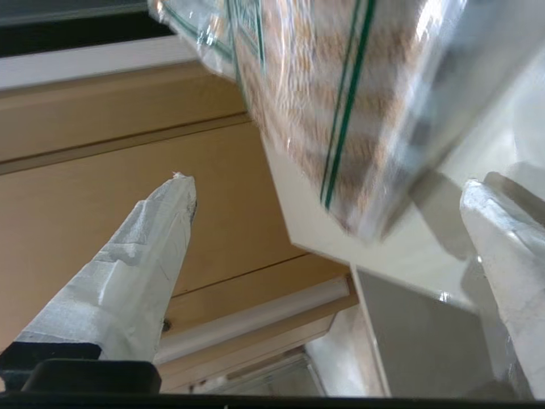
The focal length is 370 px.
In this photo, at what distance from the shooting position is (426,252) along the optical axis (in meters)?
0.197

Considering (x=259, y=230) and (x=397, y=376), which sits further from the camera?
(x=259, y=230)

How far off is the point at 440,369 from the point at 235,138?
1402 mm

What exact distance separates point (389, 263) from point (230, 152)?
1.510 meters

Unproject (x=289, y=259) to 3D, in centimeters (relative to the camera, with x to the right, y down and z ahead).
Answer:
(8.3, 26.4, 176.6)

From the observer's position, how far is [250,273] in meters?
1.729

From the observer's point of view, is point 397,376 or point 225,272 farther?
point 225,272

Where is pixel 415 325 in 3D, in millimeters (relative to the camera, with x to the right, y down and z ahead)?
(177, 150, 444)

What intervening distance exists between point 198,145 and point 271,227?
48.8 cm

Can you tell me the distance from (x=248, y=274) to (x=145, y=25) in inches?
49.73

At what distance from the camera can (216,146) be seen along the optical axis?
5.533 feet

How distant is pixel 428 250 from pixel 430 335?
0.310m

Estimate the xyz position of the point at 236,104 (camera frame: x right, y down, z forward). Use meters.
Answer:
(-0.159, -0.451, 1.695)

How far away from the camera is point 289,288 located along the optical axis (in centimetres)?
179.7

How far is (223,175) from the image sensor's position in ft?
5.541

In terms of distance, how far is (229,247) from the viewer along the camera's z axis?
5.580 ft

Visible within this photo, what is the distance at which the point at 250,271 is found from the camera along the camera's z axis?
173.1 centimetres

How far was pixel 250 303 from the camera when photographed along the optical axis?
5.749ft

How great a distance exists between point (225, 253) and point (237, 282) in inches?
5.77

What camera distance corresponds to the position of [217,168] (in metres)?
1.684

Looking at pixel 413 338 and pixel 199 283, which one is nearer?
pixel 413 338
